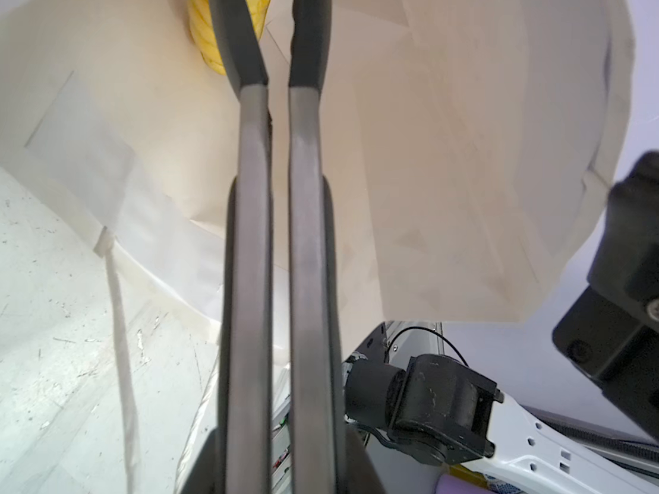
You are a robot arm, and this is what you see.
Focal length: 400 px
distance from camera to the surface at (x=18, y=300)?
A: 327 mm
B: 194 mm
C: 553 mm
B
distance from camera to the surface at (x=295, y=431)?
A: 73 mm
B: 141 mm
C: 38 mm
A
distance from camera to the surface at (x=13, y=286)?
A: 335 mm
B: 586 mm
C: 192 mm
C
